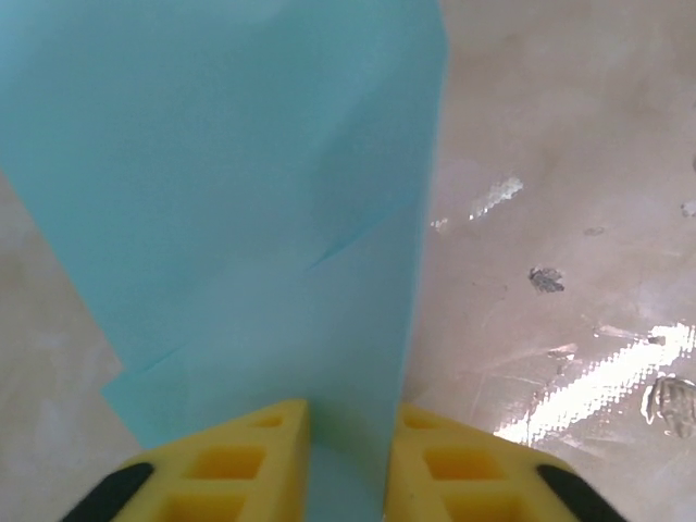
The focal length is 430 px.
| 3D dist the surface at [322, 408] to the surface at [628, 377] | 0.072 metres |
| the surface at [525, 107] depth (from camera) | 0.102 metres |
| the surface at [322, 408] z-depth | 0.101 metres |
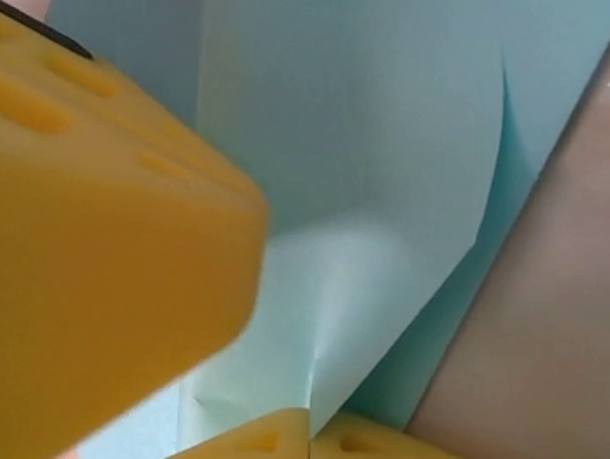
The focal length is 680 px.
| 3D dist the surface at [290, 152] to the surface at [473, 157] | 0.028 metres |
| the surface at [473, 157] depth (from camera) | 0.075 metres |
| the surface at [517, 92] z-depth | 0.071 metres |
